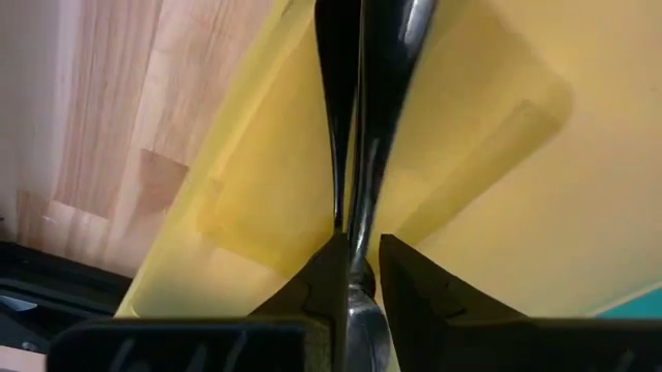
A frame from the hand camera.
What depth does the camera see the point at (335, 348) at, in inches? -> Depth: 2.4 in.
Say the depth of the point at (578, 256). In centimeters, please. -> Looks like 18.9 cm.
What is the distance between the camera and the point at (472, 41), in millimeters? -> Roughly 118 mm from the viewpoint.
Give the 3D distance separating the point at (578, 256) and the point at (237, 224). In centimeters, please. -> Estimated: 19.2 cm.
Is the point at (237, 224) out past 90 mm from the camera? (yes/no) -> yes
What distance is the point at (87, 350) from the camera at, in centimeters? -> Its depth is about 3.5 cm.
